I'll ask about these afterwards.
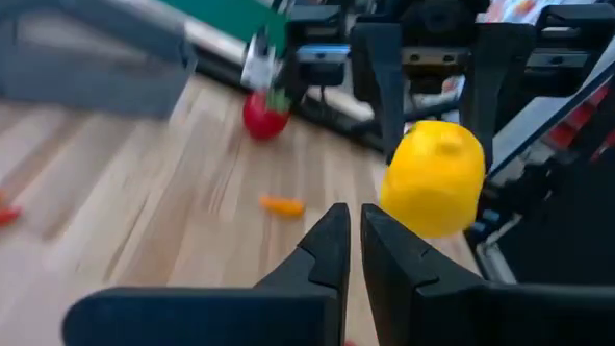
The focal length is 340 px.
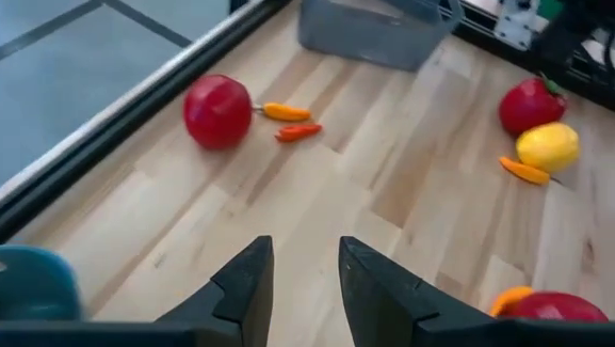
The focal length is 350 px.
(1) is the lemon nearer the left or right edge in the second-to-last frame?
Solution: Right.
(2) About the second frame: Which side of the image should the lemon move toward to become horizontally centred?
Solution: Left.
